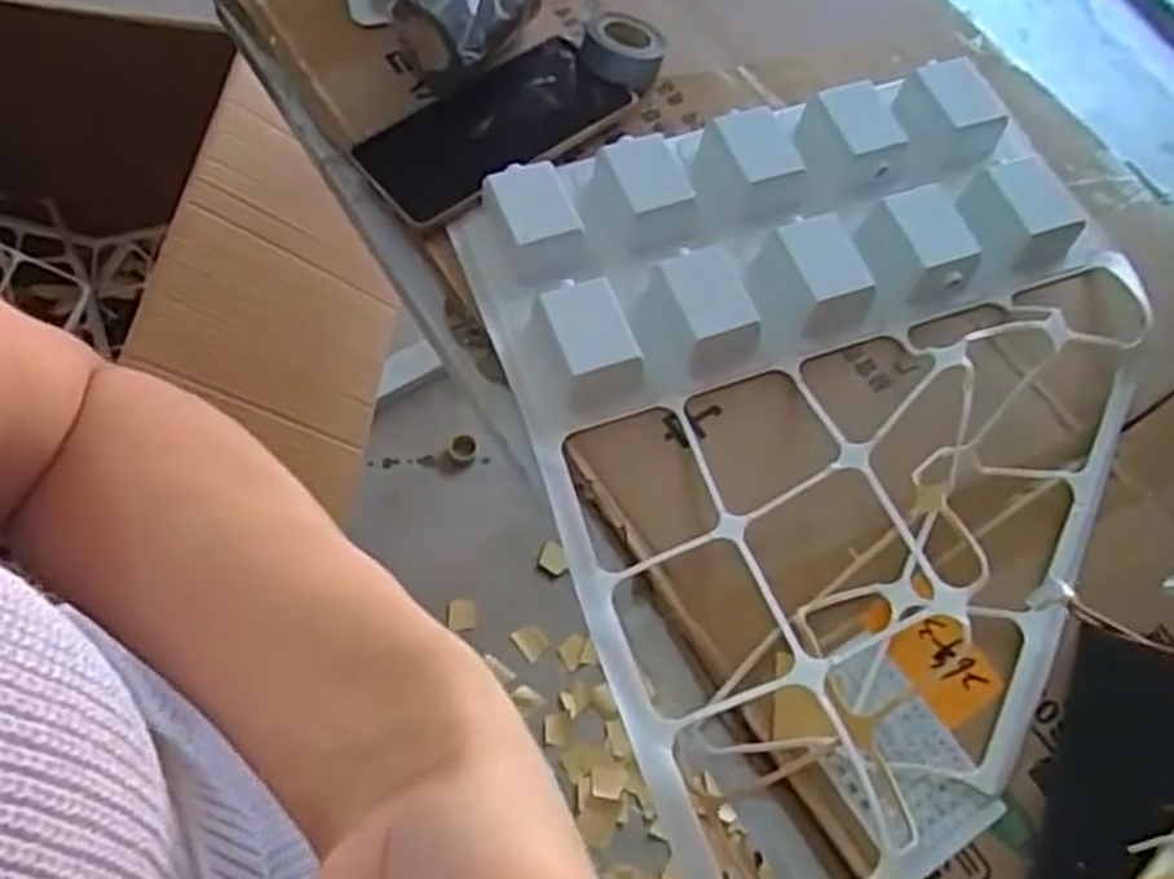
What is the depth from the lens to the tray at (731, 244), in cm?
51.1
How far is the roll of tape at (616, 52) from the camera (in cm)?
56.8
